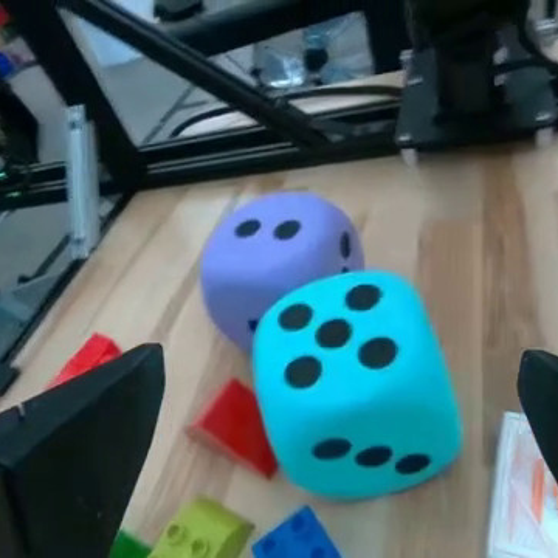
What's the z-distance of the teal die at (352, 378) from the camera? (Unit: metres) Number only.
0.204
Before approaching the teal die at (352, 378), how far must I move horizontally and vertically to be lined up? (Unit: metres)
right 0.013; down 0.053
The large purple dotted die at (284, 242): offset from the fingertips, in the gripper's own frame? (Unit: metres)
left 0.017; down 0.025; forward 0.180
